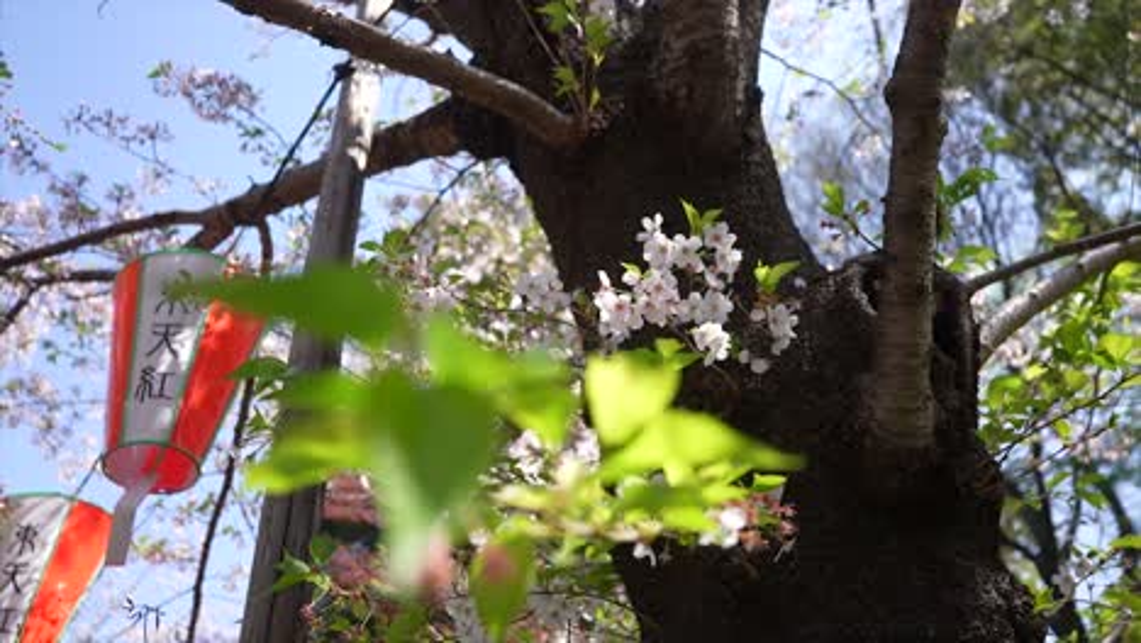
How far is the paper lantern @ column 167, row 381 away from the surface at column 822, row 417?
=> Just about 1.58 m.
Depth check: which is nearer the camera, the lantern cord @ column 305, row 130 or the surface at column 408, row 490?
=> The surface at column 408, row 490, it seems.
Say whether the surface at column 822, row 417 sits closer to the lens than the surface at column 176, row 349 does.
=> Yes.
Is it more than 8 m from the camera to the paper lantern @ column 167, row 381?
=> No.
